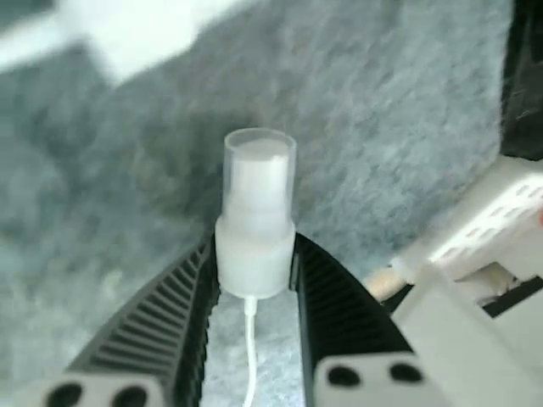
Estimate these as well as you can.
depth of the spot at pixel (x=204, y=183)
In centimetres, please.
It's about 10.5 centimetres away.
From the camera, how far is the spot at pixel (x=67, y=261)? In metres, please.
Roughly 0.104 metres.
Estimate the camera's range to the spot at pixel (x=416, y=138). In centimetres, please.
Close to 12.3 centimetres.
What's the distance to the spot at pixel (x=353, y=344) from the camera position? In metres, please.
It's roughly 0.085 metres from the lens.
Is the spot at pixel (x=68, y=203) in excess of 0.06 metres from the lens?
Yep.
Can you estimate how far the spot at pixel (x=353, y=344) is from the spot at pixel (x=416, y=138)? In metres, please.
Roughly 0.071 metres.
